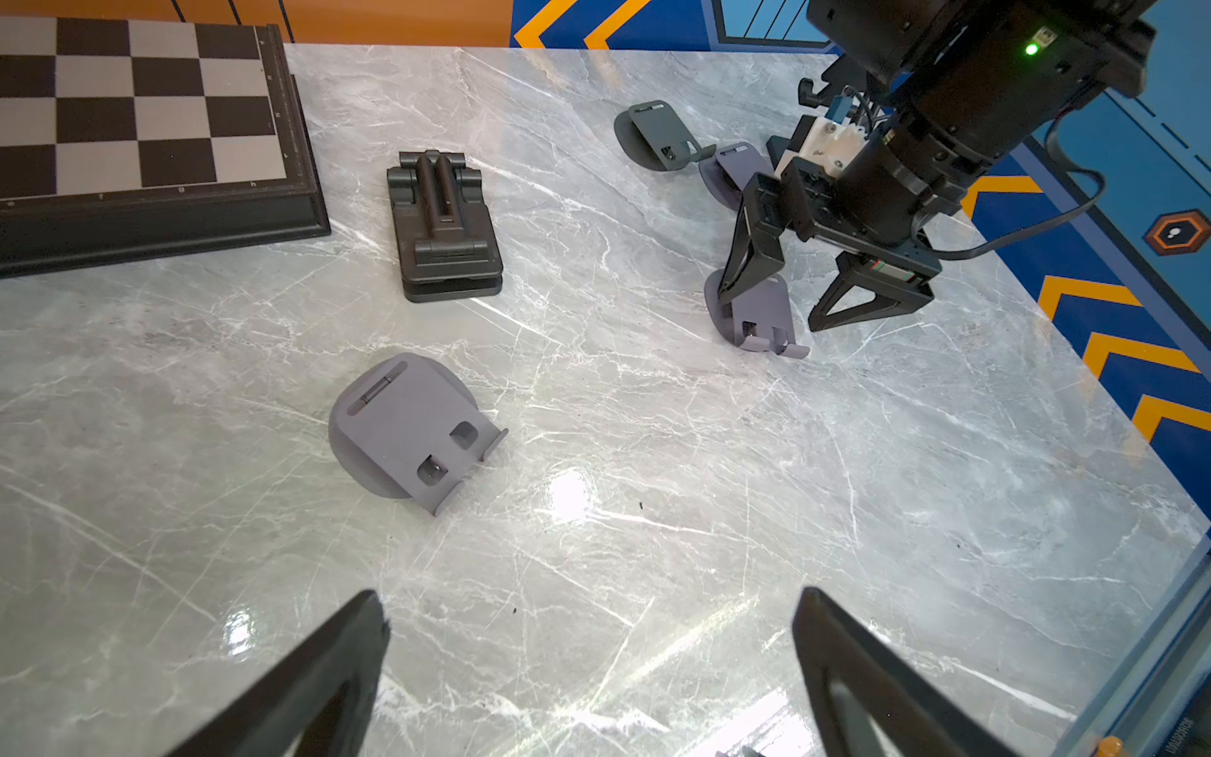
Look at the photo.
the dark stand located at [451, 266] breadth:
6.6 cm
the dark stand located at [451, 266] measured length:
11.2 cm
